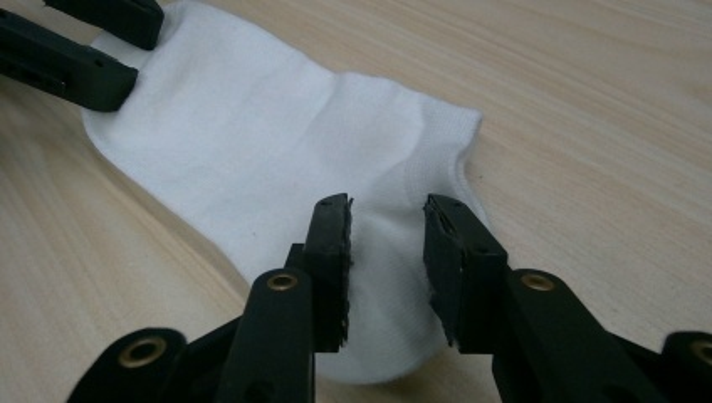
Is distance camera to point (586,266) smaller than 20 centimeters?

Yes.

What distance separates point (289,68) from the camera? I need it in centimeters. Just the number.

14.9

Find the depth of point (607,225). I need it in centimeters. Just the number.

11.5

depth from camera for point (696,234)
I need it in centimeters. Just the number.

11.1

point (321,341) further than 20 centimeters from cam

No.

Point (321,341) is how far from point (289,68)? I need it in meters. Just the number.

0.115

